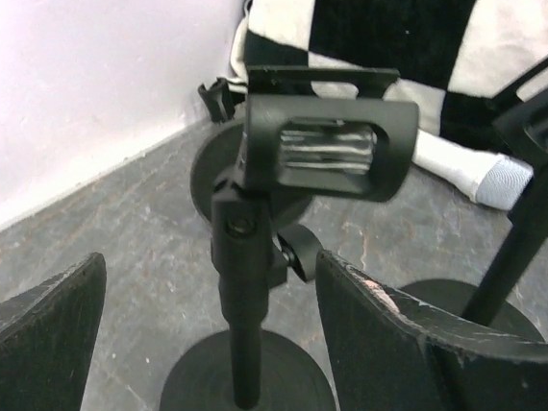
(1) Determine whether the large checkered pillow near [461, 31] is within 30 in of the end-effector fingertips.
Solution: Yes.
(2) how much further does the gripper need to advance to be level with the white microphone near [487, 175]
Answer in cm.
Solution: 17.9 cm.
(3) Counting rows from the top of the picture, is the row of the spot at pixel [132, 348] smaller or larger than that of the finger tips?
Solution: Larger.
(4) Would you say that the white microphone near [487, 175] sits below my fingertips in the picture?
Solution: No.
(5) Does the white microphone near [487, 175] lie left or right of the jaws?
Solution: Right.
